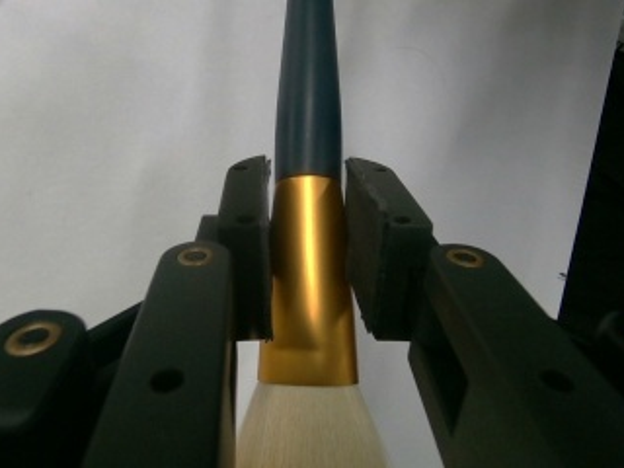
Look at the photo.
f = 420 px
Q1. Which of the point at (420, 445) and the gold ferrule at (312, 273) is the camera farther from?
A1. It's the point at (420, 445).

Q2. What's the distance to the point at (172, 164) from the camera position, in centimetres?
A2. Around 17.4 centimetres.

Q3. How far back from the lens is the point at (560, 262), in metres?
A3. Maybe 0.188 metres.

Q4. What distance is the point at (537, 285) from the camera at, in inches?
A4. 7.2 inches from the camera.

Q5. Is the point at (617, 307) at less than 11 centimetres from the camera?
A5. No.

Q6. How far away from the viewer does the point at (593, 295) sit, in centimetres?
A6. It's 22.1 centimetres away.

